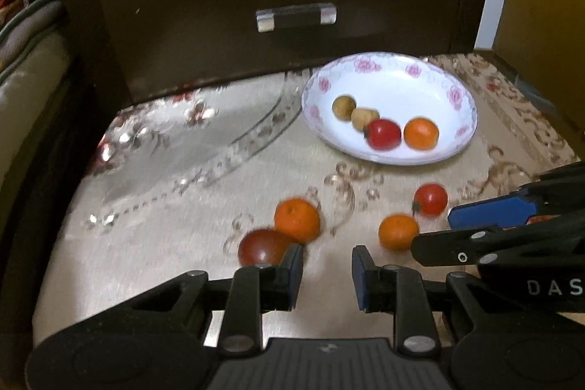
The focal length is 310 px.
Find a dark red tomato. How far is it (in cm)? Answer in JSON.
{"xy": [382, 134], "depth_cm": 27.2}
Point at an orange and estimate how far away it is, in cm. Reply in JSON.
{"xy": [296, 216], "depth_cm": 22.1}
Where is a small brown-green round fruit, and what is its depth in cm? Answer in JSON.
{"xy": [345, 104], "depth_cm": 29.9}
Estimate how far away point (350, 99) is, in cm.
30.0
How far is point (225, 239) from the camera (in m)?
0.235
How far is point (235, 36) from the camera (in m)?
0.320
